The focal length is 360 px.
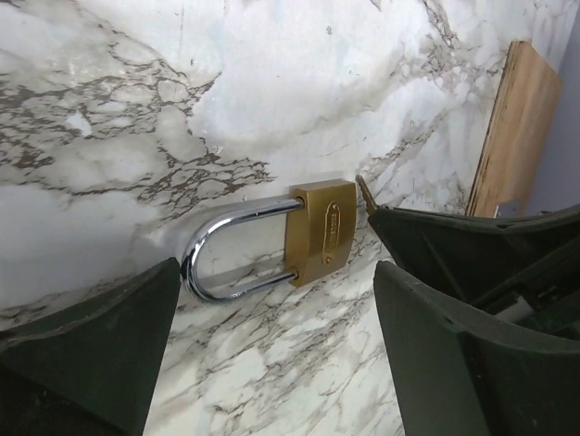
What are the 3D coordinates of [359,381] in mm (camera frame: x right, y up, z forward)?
(64, -153, 334)

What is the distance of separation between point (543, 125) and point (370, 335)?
1.346 ft

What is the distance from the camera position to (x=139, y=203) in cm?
14.2

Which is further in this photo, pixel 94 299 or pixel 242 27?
pixel 242 27

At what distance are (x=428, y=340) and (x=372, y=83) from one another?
17.6 centimetres

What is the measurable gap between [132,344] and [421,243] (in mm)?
165

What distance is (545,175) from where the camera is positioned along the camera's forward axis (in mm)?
555

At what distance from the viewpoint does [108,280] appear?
5.57 inches

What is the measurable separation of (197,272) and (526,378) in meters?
0.141

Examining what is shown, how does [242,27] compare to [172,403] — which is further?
[172,403]

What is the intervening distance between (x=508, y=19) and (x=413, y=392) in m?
0.386

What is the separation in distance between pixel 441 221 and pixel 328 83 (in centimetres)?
9.9

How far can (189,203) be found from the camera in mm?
157

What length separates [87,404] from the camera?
3.21 inches

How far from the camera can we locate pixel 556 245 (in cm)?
16.5

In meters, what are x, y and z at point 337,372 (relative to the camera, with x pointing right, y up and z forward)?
(0.040, -0.129, 0.300)

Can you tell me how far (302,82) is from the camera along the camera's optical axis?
0.185 meters

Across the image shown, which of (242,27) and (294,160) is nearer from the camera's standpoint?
(242,27)

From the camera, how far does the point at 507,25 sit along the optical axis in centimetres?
35.0

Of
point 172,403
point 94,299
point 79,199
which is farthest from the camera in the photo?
point 172,403

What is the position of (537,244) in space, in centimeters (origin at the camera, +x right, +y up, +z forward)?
(11.8, -1.2, 16.9)

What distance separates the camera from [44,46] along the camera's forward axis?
10.9 cm

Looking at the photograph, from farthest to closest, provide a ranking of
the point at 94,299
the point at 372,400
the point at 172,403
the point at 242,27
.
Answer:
1. the point at 372,400
2. the point at 172,403
3. the point at 242,27
4. the point at 94,299
